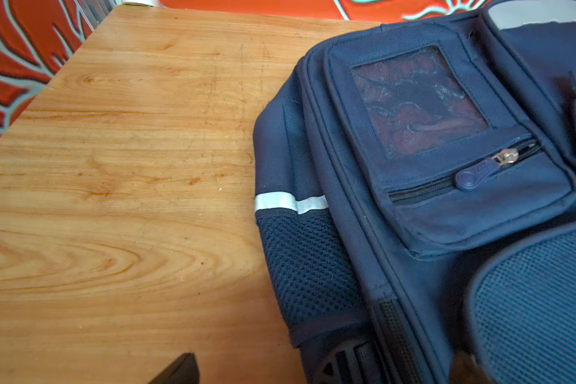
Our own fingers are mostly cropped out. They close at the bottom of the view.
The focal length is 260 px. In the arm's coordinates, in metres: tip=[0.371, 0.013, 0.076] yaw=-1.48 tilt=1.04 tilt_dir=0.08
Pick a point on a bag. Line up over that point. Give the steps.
Bag: at (470, 146)
Going straight down, the gripper lands at: (317, 378)
Error right in the image ≈ 0.094 m
Error up in the image ≈ 0.114 m
Image right, in the arm's axes = (cos(yaw), sin(yaw)) = (cos(-1.48), sin(-1.48)) = (0.091, -0.996)
Image up, in the arm's axes = (-sin(yaw), cos(yaw)) = (0.996, 0.091)
Move = error right × image right + error up × image up = 0.094 × (0.091, -0.996) + 0.114 × (0.996, 0.091) = (0.122, -0.083) m
New position = tip + move = (0.371, 0.013) + (0.122, -0.083) = (0.493, -0.070) m
Distance to move = √(0.122² + (-0.083)²) = 0.148 m
Lined up to begin with (within 0.02 m)? 0.148 ≥ 0.02, so no
